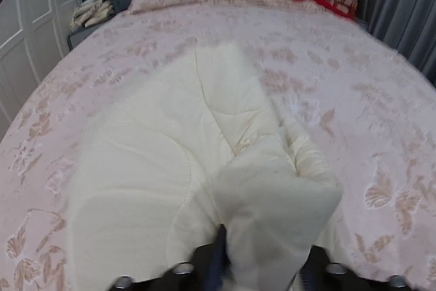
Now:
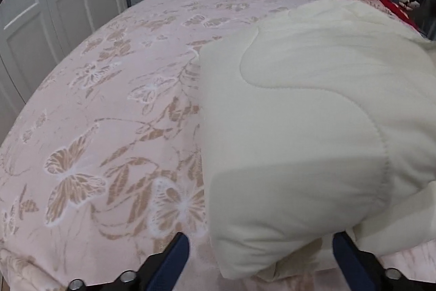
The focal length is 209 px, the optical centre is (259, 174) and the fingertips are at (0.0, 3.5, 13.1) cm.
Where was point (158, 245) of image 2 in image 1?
out of view
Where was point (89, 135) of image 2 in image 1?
[26, 224]
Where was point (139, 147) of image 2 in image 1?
[54, 236]
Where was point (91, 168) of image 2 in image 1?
[31, 254]
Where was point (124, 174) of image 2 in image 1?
[48, 260]
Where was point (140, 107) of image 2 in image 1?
[52, 197]
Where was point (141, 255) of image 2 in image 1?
out of view
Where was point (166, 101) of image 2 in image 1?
[67, 190]
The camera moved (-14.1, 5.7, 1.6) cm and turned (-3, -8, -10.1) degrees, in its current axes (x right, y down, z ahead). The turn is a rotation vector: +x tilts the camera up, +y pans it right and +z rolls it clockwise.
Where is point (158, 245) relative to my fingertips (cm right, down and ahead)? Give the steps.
In image 1: out of view, so can't triangulate
Estimated depth ≈ 15.0 cm
Right of the camera ≈ -8.3 cm
Down from the camera ≈ 5.8 cm
Offset = (right, down, depth) − fingertips = (-8.3, 5.8, 15.0) − (0.0, 3.5, 13.1) = (-8.3, 2.3, 1.9) cm
Between the fingers? no
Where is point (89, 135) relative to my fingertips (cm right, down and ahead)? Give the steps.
In image 1: (26, 224)
Lens distortion: too large to triangulate
Estimated depth ≈ 19.9 cm
Right of the camera ≈ -22.0 cm
Down from the camera ≈ -5.1 cm
Offset = (right, down, depth) − fingertips = (-22.0, -5.1, 19.9) − (0.0, 3.5, 13.1) = (-22.0, -8.6, 6.8) cm
Between the fingers? no
